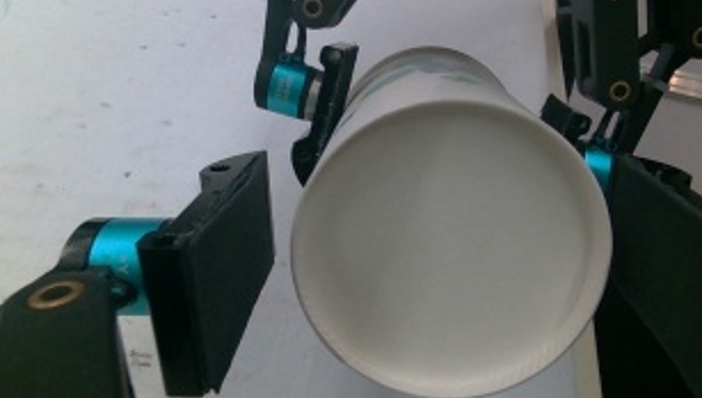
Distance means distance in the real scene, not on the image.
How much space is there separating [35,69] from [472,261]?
262mm

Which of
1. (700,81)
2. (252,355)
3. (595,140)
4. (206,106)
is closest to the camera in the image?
(595,140)

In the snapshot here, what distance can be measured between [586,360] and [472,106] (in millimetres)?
159

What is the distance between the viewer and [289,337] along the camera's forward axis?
194 mm

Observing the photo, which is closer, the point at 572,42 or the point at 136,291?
the point at 136,291

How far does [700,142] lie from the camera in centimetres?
98.1

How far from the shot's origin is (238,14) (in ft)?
0.945

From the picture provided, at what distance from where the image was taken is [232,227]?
89 mm

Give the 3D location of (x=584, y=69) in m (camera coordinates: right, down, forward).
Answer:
(0.063, -0.035, 0.127)

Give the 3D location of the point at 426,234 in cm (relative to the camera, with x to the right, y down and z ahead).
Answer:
(1.3, 0.6, 8.5)

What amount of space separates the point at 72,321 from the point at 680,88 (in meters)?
1.297

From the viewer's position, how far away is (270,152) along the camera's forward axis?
239mm

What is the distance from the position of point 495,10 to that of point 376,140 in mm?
262

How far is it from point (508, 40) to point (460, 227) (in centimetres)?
24.0

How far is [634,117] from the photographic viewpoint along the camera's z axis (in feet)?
0.404

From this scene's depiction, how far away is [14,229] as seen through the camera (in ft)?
0.703

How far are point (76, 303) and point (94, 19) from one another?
0.262 metres

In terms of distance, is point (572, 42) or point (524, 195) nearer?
point (524, 195)

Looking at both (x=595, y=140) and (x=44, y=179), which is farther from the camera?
(x=44, y=179)

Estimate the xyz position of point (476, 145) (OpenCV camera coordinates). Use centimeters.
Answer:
(2.0, -0.9, 7.9)

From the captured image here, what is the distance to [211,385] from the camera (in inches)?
3.20

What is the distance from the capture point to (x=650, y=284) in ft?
0.278

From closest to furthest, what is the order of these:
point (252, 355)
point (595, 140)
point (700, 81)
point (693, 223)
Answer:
point (693, 223) < point (595, 140) < point (252, 355) < point (700, 81)
